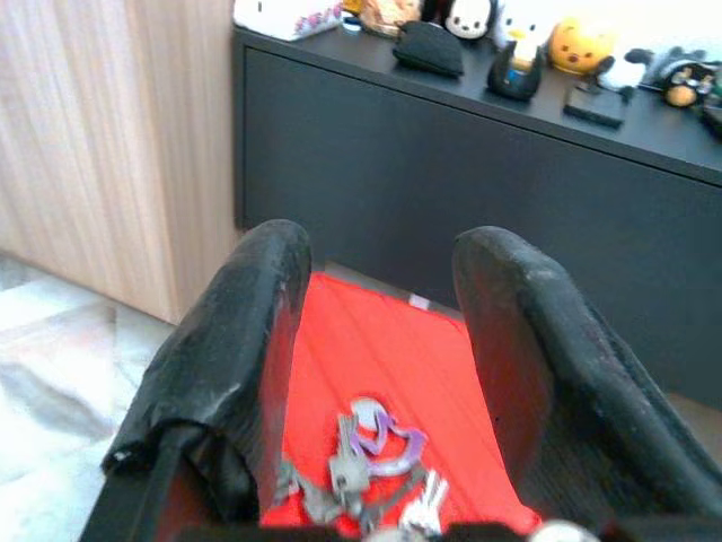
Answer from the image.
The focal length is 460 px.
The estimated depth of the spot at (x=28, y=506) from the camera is 650 mm.
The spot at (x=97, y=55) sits 546 mm from the camera.
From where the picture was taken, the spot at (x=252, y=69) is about 664 mm away.
